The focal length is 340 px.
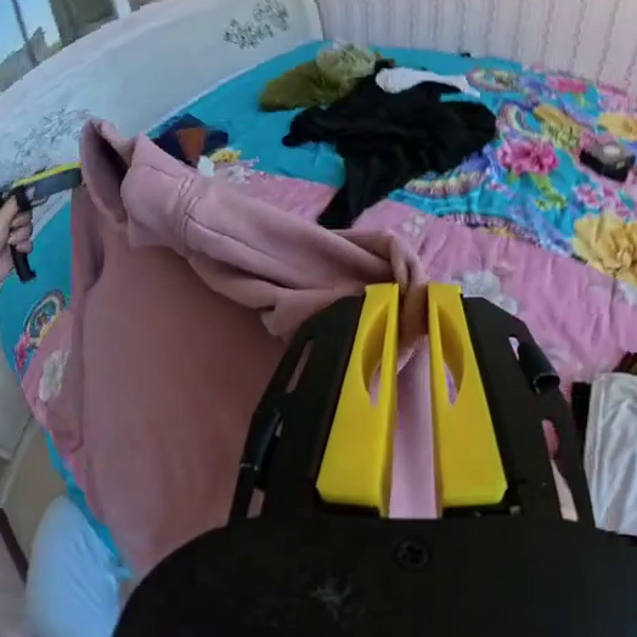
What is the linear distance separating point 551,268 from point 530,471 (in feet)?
1.762

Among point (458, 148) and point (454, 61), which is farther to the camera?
point (454, 61)

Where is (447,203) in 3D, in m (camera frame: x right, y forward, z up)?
(0.242, 0.596, 0.222)

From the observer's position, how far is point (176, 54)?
975mm

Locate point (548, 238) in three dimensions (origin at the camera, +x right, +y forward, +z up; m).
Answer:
(0.400, 0.493, 0.138)

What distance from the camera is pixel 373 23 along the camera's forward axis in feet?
3.845

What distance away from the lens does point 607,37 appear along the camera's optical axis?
2.074ft

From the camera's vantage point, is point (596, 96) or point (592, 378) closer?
point (592, 378)

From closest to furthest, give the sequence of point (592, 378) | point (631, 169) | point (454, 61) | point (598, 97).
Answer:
1. point (592, 378)
2. point (631, 169)
3. point (598, 97)
4. point (454, 61)

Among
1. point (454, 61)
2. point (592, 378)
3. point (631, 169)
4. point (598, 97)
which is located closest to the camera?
point (592, 378)

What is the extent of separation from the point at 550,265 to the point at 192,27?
138.9 cm

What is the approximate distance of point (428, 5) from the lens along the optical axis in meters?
0.976

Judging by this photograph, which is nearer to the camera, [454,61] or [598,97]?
[598,97]

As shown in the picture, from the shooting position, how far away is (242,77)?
46.13 inches

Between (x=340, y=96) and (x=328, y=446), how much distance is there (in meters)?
1.055

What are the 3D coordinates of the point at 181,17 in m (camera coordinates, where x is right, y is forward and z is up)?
(-0.572, 0.904, 1.019)

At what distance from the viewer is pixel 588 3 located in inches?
23.07

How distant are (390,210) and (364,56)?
0.707 meters

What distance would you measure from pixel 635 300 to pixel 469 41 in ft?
4.180

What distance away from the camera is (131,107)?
0.976 metres

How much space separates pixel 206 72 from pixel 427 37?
92.4cm

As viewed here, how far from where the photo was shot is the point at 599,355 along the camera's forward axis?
364 mm

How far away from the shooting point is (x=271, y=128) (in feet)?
2.962
